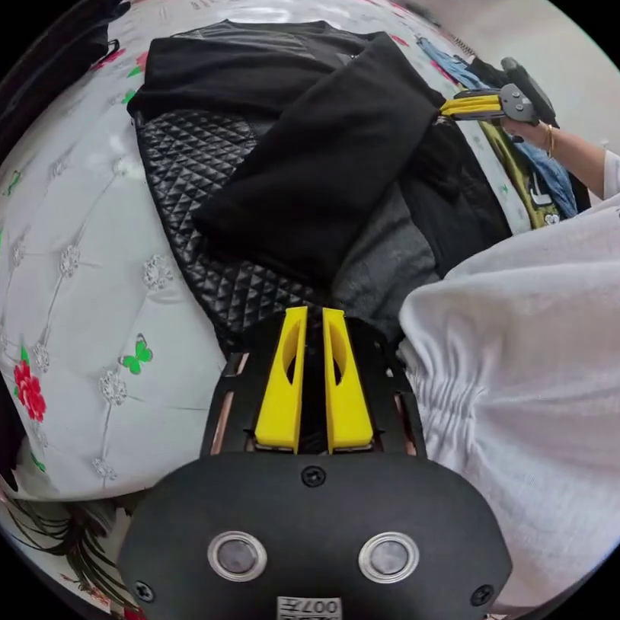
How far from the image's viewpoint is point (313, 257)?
0.590 ft

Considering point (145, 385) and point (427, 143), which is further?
point (427, 143)

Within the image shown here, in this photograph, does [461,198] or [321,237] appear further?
[461,198]

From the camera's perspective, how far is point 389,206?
0.713 ft

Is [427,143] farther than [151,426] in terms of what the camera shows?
Yes

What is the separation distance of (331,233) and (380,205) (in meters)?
0.083

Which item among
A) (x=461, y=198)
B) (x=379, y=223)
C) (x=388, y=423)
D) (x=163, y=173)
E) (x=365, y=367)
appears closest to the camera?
(x=388, y=423)

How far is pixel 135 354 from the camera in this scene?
157 millimetres

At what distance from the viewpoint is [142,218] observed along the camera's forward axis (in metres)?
0.158

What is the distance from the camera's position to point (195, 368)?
0.174 meters

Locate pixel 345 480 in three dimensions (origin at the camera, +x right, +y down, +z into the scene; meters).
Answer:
(0.009, 0.044, 0.044)

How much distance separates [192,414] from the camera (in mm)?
171

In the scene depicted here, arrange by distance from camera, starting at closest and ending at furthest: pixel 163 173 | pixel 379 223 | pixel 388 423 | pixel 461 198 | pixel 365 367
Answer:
pixel 388 423 < pixel 365 367 < pixel 163 173 < pixel 379 223 < pixel 461 198

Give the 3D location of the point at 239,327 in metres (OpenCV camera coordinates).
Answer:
(-0.058, 0.014, 0.169)

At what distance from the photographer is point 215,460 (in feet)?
0.158

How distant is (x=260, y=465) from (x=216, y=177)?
8.58 inches

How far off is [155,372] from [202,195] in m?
0.166

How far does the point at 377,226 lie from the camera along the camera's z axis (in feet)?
0.691

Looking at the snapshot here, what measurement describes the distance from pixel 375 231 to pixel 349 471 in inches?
8.43

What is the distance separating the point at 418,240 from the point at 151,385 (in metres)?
0.321

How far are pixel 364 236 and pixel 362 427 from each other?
0.614 ft

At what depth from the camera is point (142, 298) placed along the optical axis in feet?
0.527

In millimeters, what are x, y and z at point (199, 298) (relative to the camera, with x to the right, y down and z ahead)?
(-89, -9, 161)
